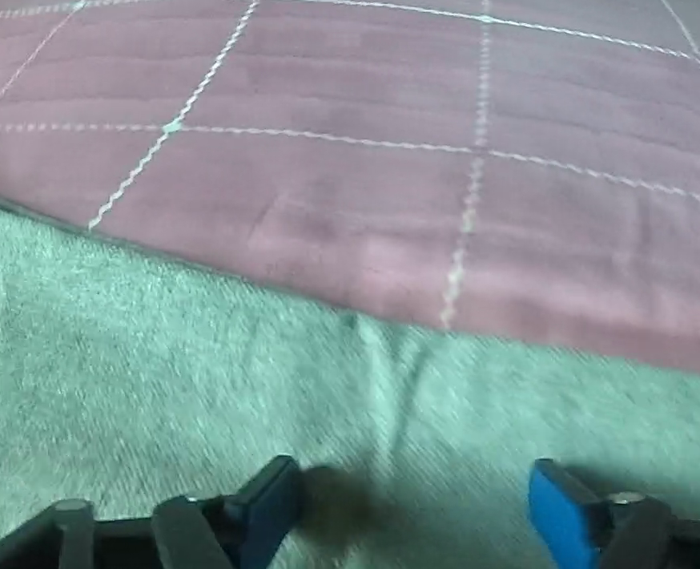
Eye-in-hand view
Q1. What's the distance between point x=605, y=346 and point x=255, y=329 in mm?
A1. About 125 millimeters.

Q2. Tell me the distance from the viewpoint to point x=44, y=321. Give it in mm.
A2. About 199 millimeters.

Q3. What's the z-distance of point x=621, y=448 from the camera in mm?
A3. About 163 millimeters.

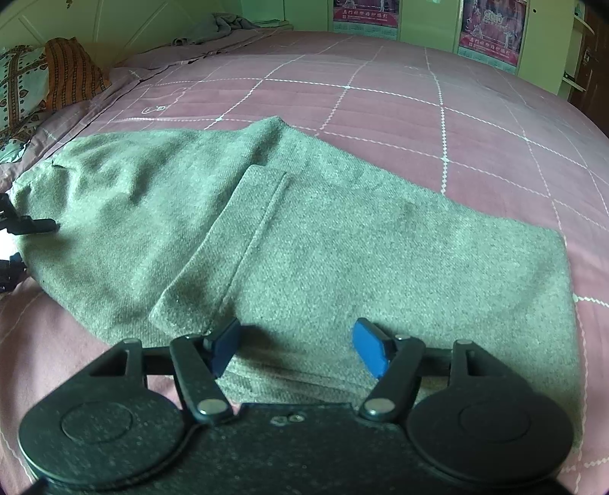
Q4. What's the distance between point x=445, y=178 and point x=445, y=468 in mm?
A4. About 265 millimeters.

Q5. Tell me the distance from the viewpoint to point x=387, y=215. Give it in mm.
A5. About 173 millimeters.

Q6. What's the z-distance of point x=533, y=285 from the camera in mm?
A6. About 137 millimeters.

